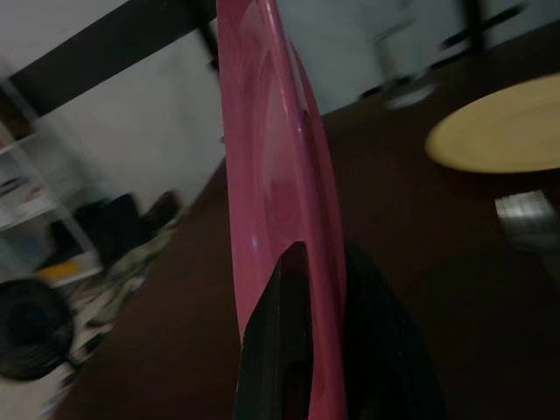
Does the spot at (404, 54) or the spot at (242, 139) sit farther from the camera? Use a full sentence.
For the spot at (404, 54) versus the spot at (242, 139), the deeper object is the spot at (404, 54).
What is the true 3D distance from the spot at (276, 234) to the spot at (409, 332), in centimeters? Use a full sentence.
The 3D distance between the spot at (276, 234) and the spot at (409, 332) comes to 10.7 centimetres.
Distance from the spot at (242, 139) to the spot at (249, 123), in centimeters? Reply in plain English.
Straight-line distance, the spot at (249, 123) to the spot at (242, 139): 1.2 centimetres.
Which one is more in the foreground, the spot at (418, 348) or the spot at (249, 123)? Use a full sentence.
In the comparison between the spot at (418, 348) and the spot at (249, 123), the closer to the camera is the spot at (418, 348).
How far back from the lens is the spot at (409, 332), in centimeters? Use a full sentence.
The estimated depth of the spot at (409, 332) from the camera is 6.8 centimetres.
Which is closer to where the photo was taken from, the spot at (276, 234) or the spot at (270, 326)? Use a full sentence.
Looking at the spot at (276, 234) and the spot at (270, 326), the camera sits closer to the spot at (270, 326).
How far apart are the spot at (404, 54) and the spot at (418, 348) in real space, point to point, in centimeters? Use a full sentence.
Taking depth into account, the spot at (404, 54) and the spot at (418, 348) are 56.9 centimetres apart.
